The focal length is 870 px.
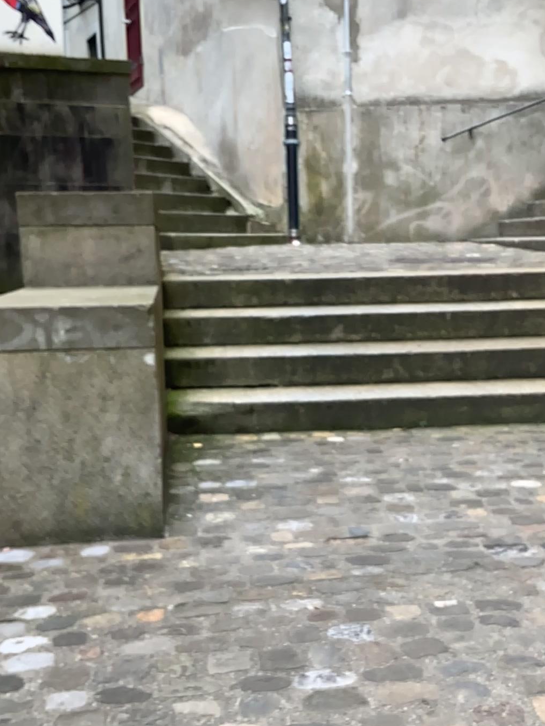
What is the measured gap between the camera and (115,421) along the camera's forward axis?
2.41 m

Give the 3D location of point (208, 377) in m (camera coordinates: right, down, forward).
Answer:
(-0.29, 0.07, 3.96)

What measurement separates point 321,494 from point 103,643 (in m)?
1.15

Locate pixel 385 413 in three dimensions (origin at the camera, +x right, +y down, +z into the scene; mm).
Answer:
(500, 223, 3811)

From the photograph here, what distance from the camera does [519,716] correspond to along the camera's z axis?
148 centimetres

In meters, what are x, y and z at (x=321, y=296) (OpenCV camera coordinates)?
(0.26, -0.34, 4.53)

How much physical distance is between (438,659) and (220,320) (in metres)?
2.78

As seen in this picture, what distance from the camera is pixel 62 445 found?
240 centimetres

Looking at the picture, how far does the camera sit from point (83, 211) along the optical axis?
3290 millimetres

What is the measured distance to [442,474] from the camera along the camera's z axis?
3.01 meters

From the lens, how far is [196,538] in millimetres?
2434

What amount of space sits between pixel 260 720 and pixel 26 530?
114 cm

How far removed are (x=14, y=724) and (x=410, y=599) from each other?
91cm

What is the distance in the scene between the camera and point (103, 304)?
2.36 metres

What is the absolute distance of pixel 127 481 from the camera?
2440 mm

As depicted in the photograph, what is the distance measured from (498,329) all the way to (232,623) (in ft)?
9.39

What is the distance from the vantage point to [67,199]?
10.9 feet
